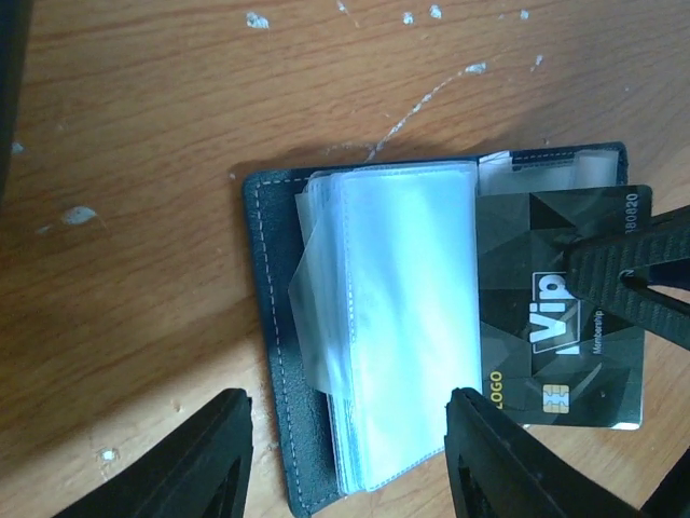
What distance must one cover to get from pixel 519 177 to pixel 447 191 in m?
0.034

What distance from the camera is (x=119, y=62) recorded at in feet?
0.323

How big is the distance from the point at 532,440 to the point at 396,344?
0.204 feet

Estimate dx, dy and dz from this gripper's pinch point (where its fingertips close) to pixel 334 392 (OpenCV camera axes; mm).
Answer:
(-3, 4, 28)

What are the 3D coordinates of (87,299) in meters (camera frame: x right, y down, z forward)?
(-0.061, 0.009, 0.100)

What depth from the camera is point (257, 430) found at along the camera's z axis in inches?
4.86

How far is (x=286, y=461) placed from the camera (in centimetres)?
12.6

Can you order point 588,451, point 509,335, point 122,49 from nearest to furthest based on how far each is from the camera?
point 122,49
point 509,335
point 588,451

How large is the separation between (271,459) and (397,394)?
43mm

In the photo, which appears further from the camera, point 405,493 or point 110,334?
point 405,493

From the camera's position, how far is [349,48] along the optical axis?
0.127 metres

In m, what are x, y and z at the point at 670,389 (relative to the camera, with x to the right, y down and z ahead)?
(0.194, 0.076, 0.247)

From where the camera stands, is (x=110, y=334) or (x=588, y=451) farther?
(x=588, y=451)

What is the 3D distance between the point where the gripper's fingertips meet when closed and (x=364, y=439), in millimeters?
36

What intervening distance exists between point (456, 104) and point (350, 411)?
11.0cm

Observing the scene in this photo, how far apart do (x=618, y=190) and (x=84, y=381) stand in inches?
6.35

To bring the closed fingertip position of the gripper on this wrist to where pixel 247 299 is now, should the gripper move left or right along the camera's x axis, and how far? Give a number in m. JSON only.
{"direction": "left", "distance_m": 0.028}

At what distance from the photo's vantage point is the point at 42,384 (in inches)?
3.81

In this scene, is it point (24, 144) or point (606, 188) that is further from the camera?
point (606, 188)

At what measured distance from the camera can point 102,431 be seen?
10.4 centimetres

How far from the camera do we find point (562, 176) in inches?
5.79

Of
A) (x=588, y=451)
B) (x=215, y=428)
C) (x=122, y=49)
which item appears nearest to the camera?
(x=215, y=428)

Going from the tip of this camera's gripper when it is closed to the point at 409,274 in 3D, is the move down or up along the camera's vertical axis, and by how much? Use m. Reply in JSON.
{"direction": "up", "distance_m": 0.030}

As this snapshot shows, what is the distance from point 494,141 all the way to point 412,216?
0.193 ft

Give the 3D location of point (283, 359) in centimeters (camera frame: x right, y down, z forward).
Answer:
(-1.7, 2.9, 12.3)

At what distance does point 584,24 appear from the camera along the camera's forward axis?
17.9 centimetres

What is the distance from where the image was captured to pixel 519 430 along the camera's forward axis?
0.235 feet
